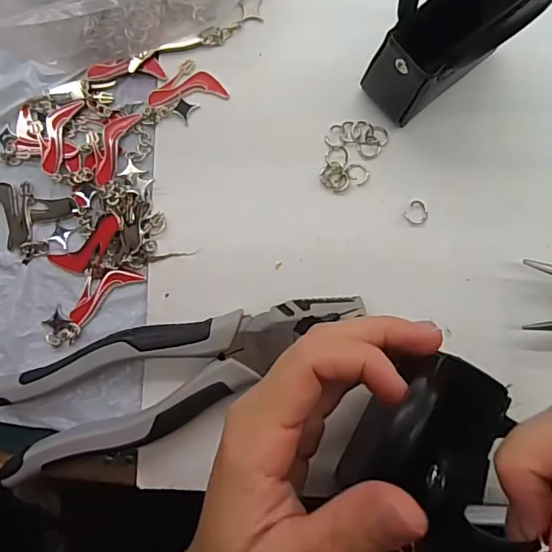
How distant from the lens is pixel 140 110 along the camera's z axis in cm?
27.5

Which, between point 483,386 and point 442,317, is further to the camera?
point 442,317

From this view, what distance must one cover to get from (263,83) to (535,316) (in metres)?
0.194

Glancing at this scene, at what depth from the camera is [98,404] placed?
0.273 m

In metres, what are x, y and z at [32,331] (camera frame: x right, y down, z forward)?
(-0.136, 0.029, 0.276)

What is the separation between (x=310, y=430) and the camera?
0.795 ft

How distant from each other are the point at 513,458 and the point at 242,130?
0.199 metres

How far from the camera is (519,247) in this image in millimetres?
267

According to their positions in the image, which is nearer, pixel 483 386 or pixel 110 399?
pixel 483 386

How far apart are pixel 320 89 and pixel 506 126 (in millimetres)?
107

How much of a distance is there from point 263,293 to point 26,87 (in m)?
0.186

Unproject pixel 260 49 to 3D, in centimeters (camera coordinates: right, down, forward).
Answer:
(-0.9, -13.5, 27.0)

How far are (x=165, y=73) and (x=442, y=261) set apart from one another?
0.191 m

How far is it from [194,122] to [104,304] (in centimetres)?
11.5

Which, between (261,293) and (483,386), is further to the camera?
(261,293)

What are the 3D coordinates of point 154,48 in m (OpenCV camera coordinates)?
(-0.073, -0.136, 0.270)

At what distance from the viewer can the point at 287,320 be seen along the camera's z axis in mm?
257

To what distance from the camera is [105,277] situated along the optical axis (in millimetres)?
276

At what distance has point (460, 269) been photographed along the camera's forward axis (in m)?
0.268

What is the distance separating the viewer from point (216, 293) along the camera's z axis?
27.2 centimetres

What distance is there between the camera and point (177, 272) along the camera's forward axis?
10.76 inches
